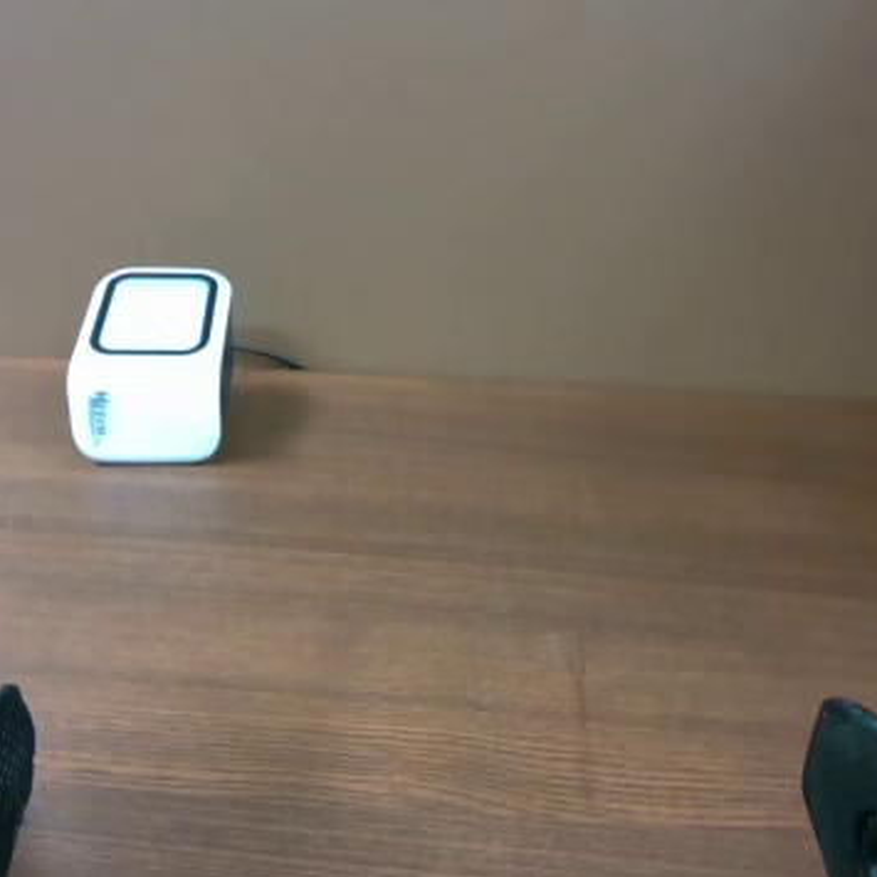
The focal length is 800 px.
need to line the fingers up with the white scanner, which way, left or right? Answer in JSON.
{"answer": "left"}
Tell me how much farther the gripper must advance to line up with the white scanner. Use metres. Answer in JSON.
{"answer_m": 0.384}
